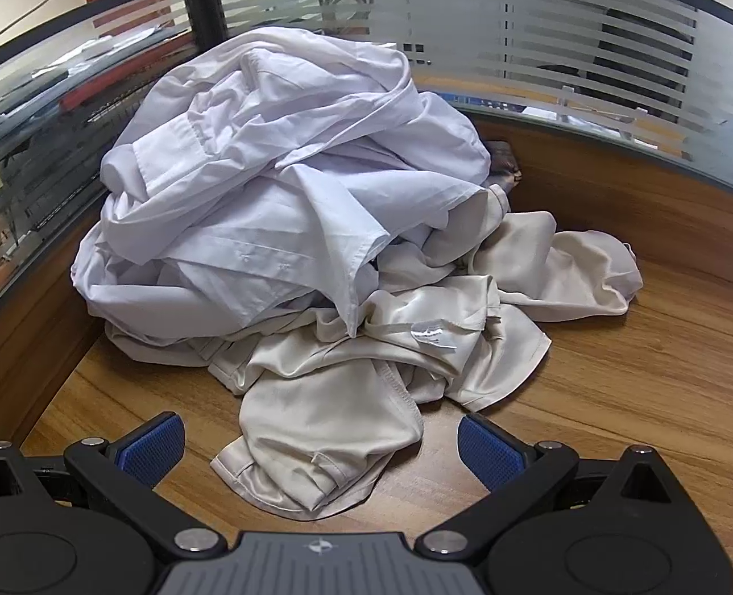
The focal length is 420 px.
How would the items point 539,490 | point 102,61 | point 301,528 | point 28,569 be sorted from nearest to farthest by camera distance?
point 28,569 → point 539,490 → point 301,528 → point 102,61

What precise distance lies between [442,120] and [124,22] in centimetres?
40.6

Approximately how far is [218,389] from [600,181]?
523 mm

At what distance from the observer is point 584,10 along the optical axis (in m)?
0.335

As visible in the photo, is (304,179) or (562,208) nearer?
(304,179)

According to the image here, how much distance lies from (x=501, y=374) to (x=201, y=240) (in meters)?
0.312

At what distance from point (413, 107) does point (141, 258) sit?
318 mm

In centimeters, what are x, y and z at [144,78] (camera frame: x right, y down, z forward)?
(-28.0, -28.9, 44.0)

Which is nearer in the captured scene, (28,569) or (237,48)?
(28,569)

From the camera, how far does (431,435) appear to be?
0.371m

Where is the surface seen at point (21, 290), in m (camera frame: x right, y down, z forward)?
(-0.375, -0.011, 0.349)

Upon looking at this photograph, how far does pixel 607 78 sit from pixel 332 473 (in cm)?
50.8

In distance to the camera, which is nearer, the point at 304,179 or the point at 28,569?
the point at 28,569

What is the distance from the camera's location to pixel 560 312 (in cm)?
43.8

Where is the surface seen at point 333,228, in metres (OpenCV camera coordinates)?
(-0.028, -0.059, 0.357)

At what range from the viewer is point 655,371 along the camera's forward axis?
15.40 inches

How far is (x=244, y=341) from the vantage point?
0.411 m

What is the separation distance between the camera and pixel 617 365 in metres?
0.402

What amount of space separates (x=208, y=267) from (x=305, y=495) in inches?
8.77

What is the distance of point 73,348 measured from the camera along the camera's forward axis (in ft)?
1.425

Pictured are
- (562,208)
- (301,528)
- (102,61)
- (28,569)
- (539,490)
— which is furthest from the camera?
(562,208)

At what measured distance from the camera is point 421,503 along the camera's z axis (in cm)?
32.9

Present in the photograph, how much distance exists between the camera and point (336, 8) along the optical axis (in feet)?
1.461
